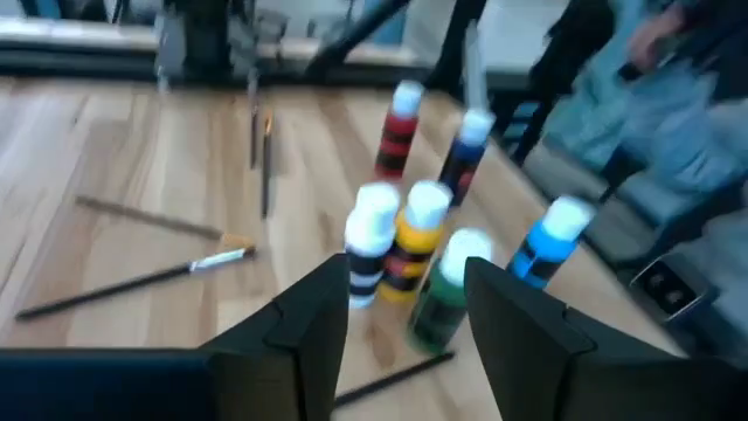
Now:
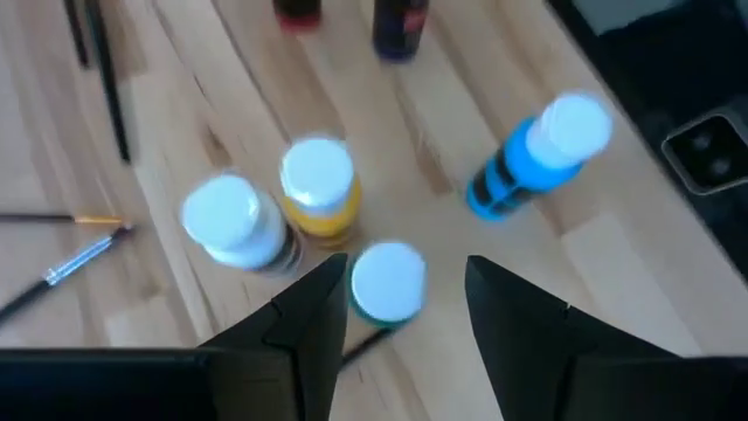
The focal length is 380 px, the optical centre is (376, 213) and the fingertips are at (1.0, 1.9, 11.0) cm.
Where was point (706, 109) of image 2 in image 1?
[654, 258]
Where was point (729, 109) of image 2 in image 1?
[667, 255]
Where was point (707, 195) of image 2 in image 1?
[670, 319]
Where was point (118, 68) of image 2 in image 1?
[272, 170]
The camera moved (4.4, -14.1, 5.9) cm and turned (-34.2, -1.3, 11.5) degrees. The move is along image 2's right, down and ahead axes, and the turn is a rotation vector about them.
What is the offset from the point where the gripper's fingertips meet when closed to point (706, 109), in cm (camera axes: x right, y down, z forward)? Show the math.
In image 1: (654, 258)
Lens distortion: small
Without the rotation = (654, 258) rotated by (34.2, 1.3, -11.5) degrees = (696, -59)
Shift in y = -59 − 109 = -168 px
Pixels from centre = -59 − 213 = -272 px
Depth = (focal length × move down − pixels from centre × move ahead) ÷ shift = (380 × (-14.1) − (-272) × 5.9) ÷ (-168) = (-5358 − (-1604.8)) ÷ (-168) = -3753.2 ÷ (-168) = 22.3 cm
Right of the camera ≈ 19.6 cm
Down from the camera ≈ -6.3 cm
Offset = (right, down, depth) − fingertips = (19.6, -6.3, 22.3) − (1.0, 1.9, 11.0) = (18.6, -8.2, 11.3) cm
Between the fingers? no
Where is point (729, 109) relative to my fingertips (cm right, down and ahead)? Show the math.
In image 1: (667, 255)
Lens distortion: small
Without the rotation = (667, 255) rotated by (34.2, 1.3, -11.5) degrees = (713, -67)
Shift in y = -67 − 109 = -176 px
Pixels from centre = -67 − 213 = -280 px
Depth = (focal length × move down − pixels from centre × move ahead) ÷ shift = (380 × (-14.1) − (-280) × 5.9) ÷ (-176) = (-5358 − (-1652)) ÷ (-176) = -3706 ÷ (-176) = 21.1 cm
Right of the camera ≈ 19.9 cm
Down from the camera ≈ -5.9 cm
Offset = (right, down, depth) − fingertips = (19.9, -5.9, 21.1) − (1.0, 1.9, 11.0) = (18.9, -7.8, 10.1) cm
Between the fingers? no
